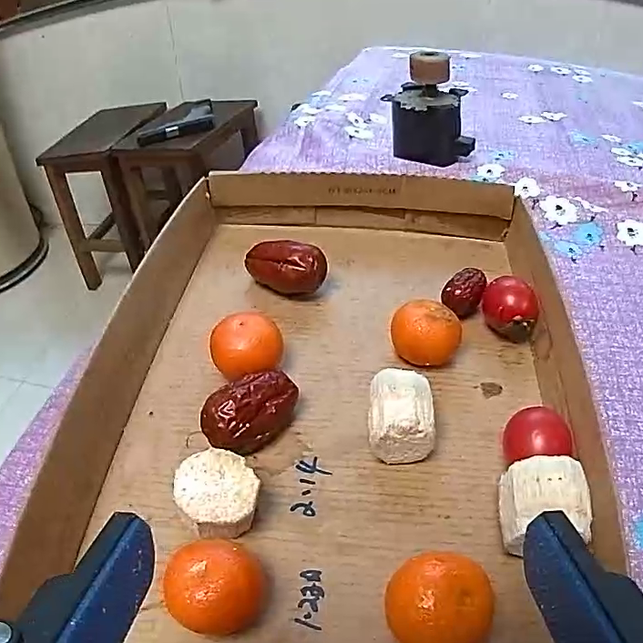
Would pushing the wrinkled date at <251, 409> away from the tomato at <535, 430> send it rightward in this image?
no

To spot the tomato at <535, 430> near the end of an edge-to-edge sweep of the photo, should the sweep begin at the left or right edge?
left

